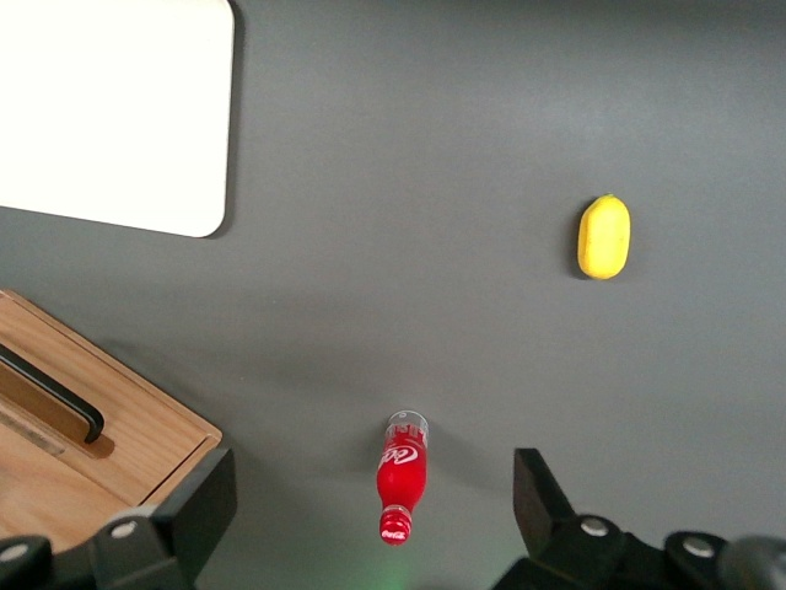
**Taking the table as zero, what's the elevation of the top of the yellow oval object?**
5.5 cm

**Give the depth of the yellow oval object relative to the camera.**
47.1 cm

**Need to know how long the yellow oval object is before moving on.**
8.5 cm

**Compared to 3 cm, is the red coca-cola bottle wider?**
yes

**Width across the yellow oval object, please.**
4.7 cm

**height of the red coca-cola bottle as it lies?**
18.4 cm

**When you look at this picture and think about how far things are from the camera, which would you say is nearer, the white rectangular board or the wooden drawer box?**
the wooden drawer box

